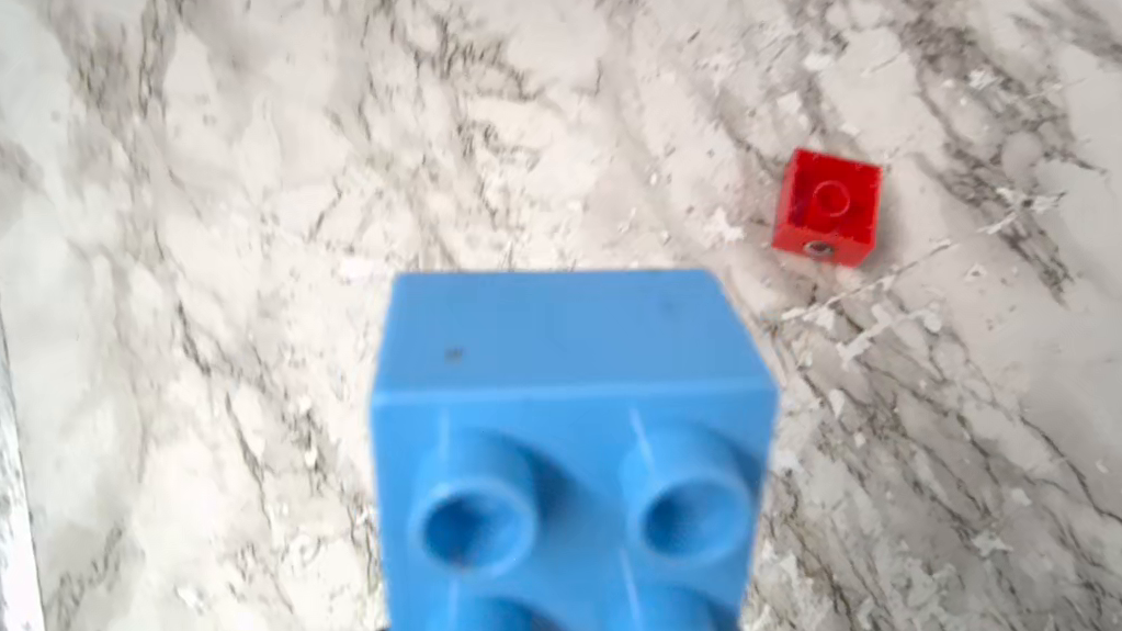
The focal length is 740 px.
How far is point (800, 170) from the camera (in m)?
0.276
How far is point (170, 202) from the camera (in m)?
0.299
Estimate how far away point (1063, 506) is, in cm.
25.2
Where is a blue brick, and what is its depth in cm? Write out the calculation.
Position in the image: (571, 398)
Edges: (387, 594), (743, 594)
Size in pixels = 743 - 387 = 356 px
Real size ≈ 3.0 cm
Distance from the camera = focal length · real size / size in pixels = 740 · 3.0 / 356 = 6.2 cm
